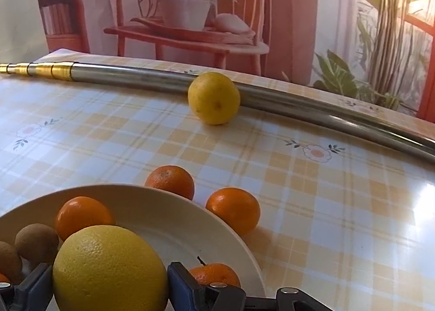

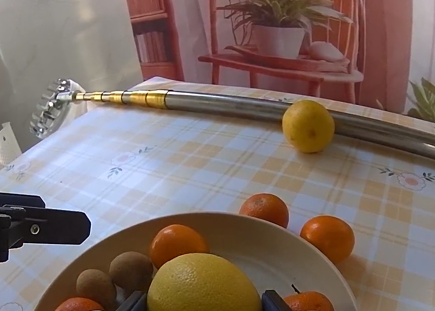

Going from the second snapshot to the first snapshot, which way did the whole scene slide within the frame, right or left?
left
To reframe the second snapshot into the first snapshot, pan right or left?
right
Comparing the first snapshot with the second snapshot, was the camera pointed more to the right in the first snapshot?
yes
